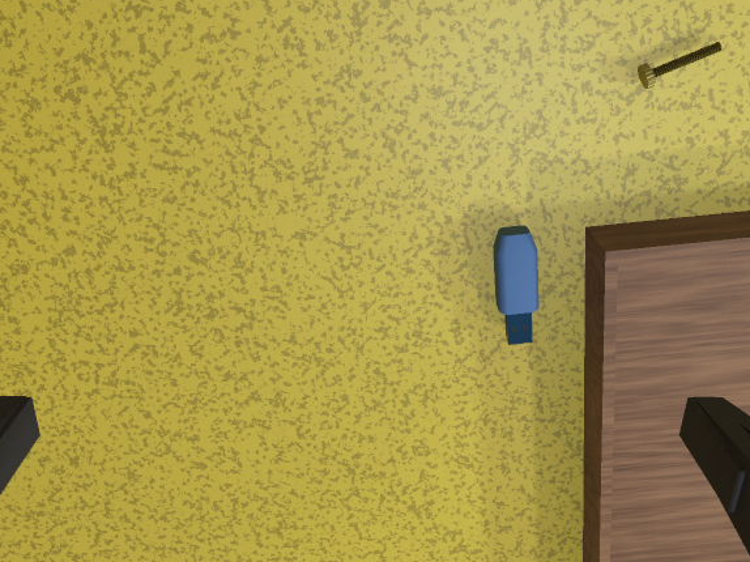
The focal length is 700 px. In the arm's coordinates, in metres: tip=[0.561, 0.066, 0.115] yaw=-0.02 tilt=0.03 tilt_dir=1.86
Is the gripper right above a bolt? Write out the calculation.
Bolt: at (673, 64)
Going straight down, the gripper lands at: (369, 193)
Gap right in the picture: about 0.087 m
Gap up in the picture: about 0.041 m
Picture right, in the arm's axes = (cos(yaw), sin(yaw)) = (cos(-0.02), sin(-0.02)) = (1.000, -0.020)
Picture up, in the arm's axes = (-sin(yaw), cos(yaw)) = (0.020, 1.000)
Move = gap right * picture right + gap up * picture up = 0.087 * (1.000, -0.020) + 0.041 * (0.020, 1.000) = (0.088, 0.039) m
Goal = tip + move = (0.561, 0.066) + (0.088, 0.039) = (0.649, 0.105) m
Distance to move = sqrt(0.088^2 + 0.039^2) = 0.096 m
Lined up (within 0.02 m)? 0.096 >= 0.02, so no
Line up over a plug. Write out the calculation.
Plug: at (516, 281)
Going straight down, the gripper lands at: (369, 193)
Gap right in the picture: about 0.047 m
Gap up in the picture: about -0.025 m
Picture right, in the arm's axes = (cos(yaw), sin(yaw)) = (cos(-0.02), sin(-0.02)) = (1.000, -0.020)
Picture up, in the arm's axes = (-sin(yaw), cos(yaw)) = (0.020, 1.000)
Move = gap right * picture right + gap up * picture up = 0.047 * (1.000, -0.020) + (-0.025) * (0.020, 1.000) = (0.046, -0.026) m
Goal = tip + move = (0.561, 0.066) + (0.046, -0.026) = (0.607, 0.040) m
Distance to move = sqrt(0.046^2 + (-0.026)^2) = 0.053 m
Lined up before moving (within 0.02 m)? 0.053 >= 0.02, so no
